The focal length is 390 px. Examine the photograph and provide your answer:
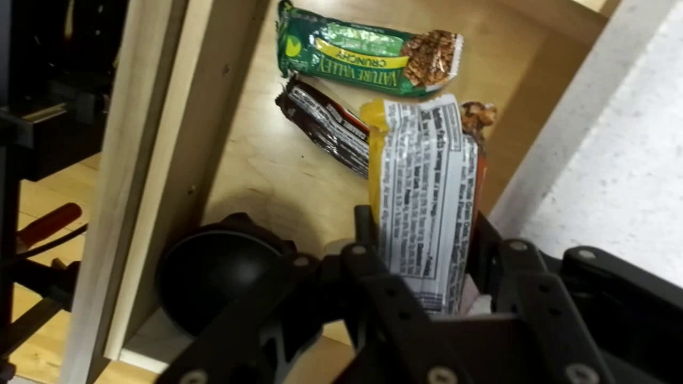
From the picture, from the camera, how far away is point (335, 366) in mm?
378

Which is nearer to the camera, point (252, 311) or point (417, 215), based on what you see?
point (252, 311)

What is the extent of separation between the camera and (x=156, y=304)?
1.120 feet

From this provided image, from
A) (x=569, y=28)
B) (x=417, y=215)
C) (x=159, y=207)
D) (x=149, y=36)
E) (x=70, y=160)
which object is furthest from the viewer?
(x=70, y=160)

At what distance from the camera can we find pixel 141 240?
26.4 cm

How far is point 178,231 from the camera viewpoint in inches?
12.87

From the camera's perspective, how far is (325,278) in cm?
12.1

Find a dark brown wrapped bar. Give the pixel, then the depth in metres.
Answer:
(328,130), 0.298 metres

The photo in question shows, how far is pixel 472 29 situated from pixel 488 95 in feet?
0.170

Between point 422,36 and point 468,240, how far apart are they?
0.187m

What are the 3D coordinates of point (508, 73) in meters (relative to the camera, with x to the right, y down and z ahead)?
(0.126, -0.088, 0.301)

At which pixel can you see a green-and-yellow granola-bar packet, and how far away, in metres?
(368,55), 0.278 metres

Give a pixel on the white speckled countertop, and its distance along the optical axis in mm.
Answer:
[624,170], 169 mm

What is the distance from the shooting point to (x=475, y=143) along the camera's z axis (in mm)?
136

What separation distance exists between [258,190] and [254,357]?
27.3 centimetres

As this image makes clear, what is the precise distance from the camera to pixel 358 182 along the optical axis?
0.340 meters

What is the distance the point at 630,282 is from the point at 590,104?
9.4 centimetres

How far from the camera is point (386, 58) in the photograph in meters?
0.279

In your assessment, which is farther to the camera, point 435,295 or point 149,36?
point 149,36

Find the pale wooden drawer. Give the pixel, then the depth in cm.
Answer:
(261,165), 33.9 cm

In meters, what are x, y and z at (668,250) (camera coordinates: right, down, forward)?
(0.151, 0.029, 0.182)

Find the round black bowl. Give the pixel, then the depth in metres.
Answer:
(221, 272), 0.362 metres
